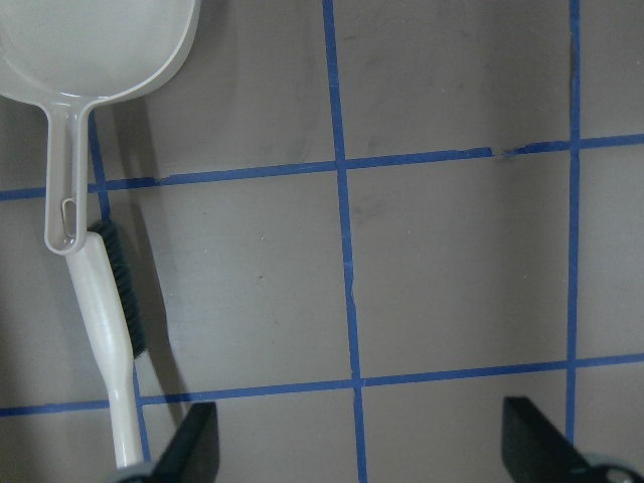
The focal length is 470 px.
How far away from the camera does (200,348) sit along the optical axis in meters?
0.512

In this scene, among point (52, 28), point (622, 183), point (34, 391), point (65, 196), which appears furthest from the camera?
point (34, 391)

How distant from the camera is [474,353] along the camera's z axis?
20.31 inches

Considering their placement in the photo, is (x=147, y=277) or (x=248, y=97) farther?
(x=147, y=277)

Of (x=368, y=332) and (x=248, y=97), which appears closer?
(x=248, y=97)

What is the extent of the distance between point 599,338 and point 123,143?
1.799ft

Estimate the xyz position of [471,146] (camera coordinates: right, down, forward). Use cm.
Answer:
(15.1, -9.8, 47.5)

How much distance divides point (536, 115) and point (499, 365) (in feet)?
0.888

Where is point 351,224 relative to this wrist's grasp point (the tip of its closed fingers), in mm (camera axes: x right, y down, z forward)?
(17, -77, 328)

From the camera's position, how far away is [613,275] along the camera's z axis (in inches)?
19.73

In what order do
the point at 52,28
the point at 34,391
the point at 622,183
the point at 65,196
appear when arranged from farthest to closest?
1. the point at 34,391
2. the point at 622,183
3. the point at 52,28
4. the point at 65,196

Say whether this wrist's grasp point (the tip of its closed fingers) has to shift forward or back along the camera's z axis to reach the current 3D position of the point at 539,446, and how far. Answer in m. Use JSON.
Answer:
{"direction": "back", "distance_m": 0.041}

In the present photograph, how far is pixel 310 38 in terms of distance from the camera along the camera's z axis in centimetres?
45.5

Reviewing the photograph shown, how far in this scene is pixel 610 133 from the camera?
0.474 metres

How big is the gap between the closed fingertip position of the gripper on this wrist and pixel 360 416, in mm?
394

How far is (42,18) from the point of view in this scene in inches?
17.46

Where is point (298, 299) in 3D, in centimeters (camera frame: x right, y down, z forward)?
(-2.7, 6.1, 50.3)

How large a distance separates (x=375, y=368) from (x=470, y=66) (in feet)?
1.083

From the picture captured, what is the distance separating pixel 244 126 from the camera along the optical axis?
47.0 centimetres

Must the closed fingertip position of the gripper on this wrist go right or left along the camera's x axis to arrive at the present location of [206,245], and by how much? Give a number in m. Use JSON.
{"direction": "left", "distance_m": 0.135}

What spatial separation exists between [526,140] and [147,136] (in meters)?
0.384

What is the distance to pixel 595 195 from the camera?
48.6cm

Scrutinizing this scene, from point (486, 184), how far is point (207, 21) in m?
0.321

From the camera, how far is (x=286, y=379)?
0.519 meters

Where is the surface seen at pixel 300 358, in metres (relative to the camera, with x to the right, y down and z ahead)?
(-0.025, 0.128, 0.515)

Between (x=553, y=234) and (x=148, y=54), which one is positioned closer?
(x=148, y=54)

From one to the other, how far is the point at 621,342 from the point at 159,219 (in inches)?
20.42
